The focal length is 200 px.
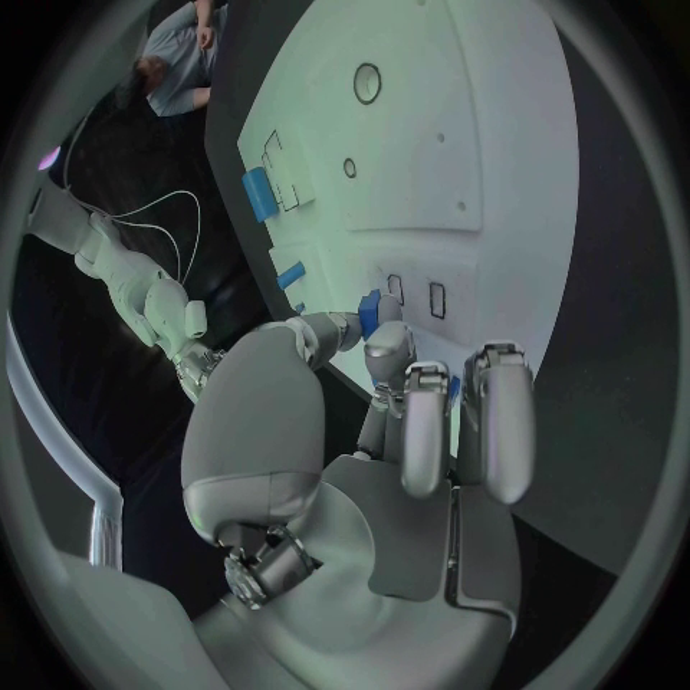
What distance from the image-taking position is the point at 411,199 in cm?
10.5

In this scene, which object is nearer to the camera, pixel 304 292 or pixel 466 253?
pixel 466 253

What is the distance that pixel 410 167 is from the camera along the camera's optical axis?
0.307ft

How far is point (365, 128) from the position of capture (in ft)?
0.320

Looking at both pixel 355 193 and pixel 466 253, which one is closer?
pixel 466 253

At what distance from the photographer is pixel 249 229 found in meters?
0.401

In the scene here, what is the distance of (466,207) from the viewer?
0.084 m

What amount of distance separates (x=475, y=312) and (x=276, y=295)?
48.2 centimetres

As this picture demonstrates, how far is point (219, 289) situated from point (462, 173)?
49.59 inches

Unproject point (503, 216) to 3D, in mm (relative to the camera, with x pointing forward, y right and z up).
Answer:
(74, 82, 54)

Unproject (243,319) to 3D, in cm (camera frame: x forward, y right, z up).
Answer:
(125.1, -72.8, 14.5)

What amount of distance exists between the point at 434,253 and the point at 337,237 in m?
0.107

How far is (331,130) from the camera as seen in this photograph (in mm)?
116

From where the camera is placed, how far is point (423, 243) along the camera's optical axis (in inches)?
4.79

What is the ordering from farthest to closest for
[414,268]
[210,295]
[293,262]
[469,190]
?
[210,295]
[293,262]
[414,268]
[469,190]

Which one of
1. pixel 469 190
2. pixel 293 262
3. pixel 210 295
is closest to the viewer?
pixel 469 190

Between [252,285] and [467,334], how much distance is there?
1232mm

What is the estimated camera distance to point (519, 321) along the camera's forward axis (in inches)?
3.70

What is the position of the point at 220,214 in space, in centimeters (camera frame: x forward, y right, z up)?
(73.8, -60.8, 50.1)

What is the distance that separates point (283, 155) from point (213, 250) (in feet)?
3.225

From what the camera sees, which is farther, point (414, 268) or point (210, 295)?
point (210, 295)

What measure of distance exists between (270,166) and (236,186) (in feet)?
0.804

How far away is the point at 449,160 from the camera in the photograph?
0.251ft
